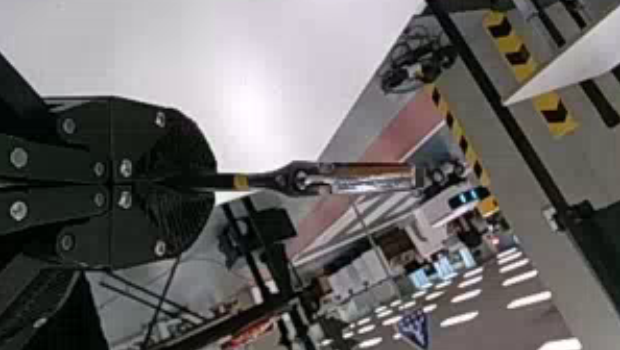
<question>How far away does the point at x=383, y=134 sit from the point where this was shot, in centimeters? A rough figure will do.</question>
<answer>Roughly 421 cm.</answer>
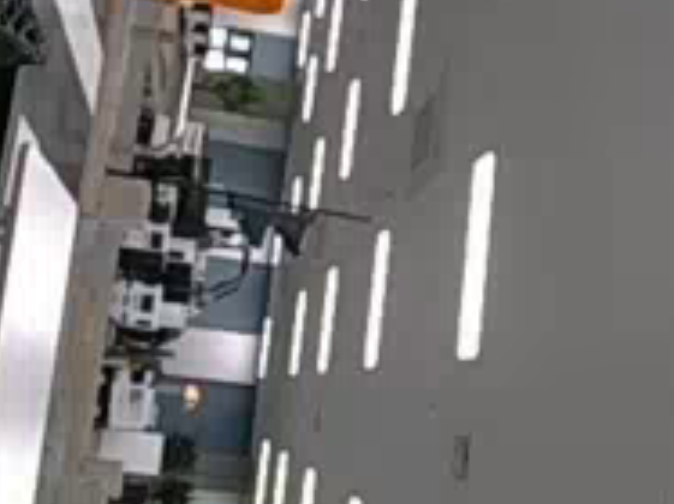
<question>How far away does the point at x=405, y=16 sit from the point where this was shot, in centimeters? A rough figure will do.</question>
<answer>Roughly 747 cm.</answer>
